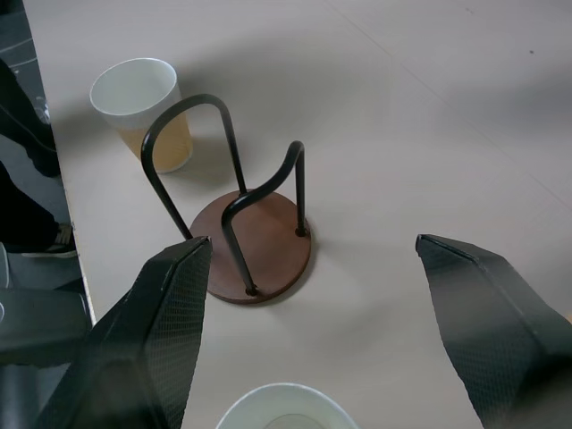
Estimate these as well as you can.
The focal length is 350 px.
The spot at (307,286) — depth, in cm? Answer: 27.6 cm
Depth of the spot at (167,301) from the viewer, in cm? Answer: 6.7 cm
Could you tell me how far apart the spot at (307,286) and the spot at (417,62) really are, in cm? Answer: 30.6 cm
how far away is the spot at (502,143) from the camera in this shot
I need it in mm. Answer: 341 mm
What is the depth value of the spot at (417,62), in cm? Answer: 41.2 cm
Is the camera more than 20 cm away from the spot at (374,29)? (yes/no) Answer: yes
